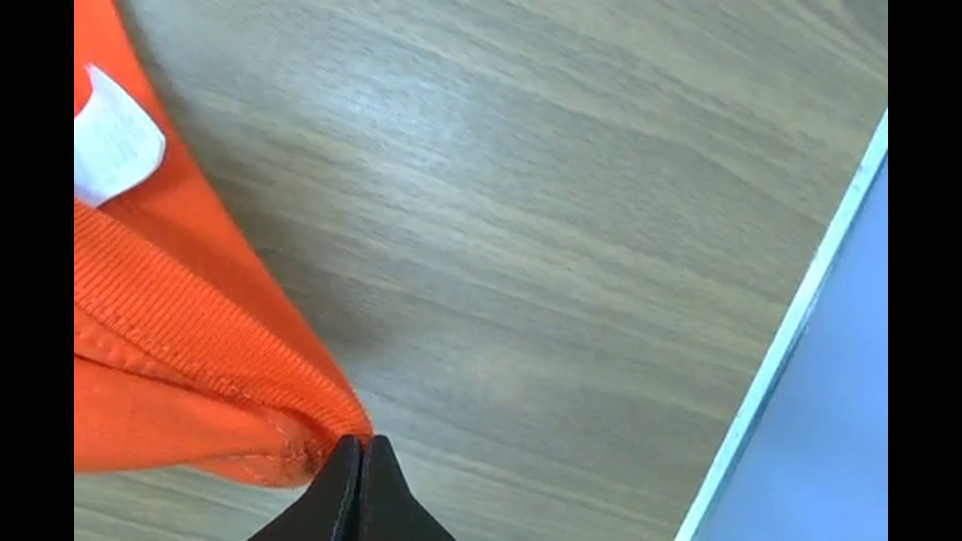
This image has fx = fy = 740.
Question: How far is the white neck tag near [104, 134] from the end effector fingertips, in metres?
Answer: About 0.111 meters.

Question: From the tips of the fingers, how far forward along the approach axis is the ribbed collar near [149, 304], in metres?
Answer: About 0.040 meters.

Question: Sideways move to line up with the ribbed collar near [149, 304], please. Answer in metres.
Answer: 0.052 meters to the left.

